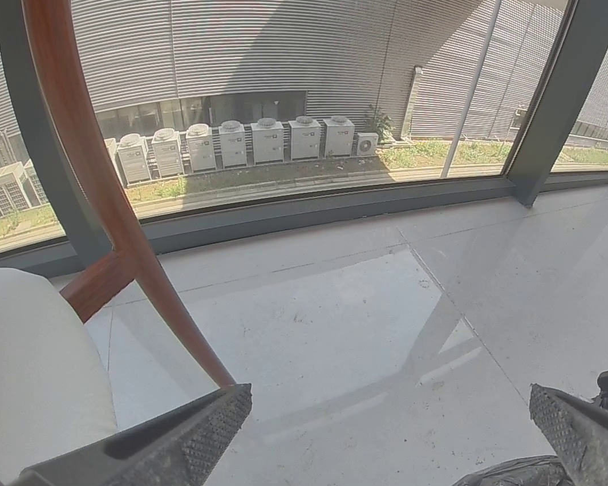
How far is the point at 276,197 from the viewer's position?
34.23 inches

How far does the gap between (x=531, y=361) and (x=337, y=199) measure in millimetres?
703

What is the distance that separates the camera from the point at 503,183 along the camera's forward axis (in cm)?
103.2

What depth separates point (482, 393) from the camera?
0.505 meters

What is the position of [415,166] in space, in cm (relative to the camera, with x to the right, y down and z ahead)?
(36.3, -26.0, 92.4)

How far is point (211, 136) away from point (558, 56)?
3.803 ft

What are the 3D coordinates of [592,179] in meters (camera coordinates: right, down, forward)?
(1.692, -0.402, 1.218)

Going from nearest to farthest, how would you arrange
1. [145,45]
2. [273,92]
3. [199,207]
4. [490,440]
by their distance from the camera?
[490,440], [145,45], [273,92], [199,207]

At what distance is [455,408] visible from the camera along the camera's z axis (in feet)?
1.612

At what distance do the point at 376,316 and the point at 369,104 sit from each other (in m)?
0.553

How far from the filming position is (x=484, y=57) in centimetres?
69.9

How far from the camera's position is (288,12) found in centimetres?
55.0

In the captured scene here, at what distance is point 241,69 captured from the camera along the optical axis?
24.11 inches

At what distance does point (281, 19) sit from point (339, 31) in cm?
13.6

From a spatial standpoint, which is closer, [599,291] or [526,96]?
[599,291]

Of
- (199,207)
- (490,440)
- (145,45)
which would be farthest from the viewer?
(199,207)

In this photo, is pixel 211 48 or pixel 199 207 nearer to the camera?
pixel 211 48

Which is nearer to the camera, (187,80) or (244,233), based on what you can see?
(187,80)

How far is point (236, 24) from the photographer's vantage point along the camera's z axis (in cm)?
54.5

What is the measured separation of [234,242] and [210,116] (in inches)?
13.27

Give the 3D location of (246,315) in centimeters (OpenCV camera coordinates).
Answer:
(-13.2, 16.2, 67.3)

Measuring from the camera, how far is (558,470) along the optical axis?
19.7 cm

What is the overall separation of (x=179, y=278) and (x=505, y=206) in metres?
1.166
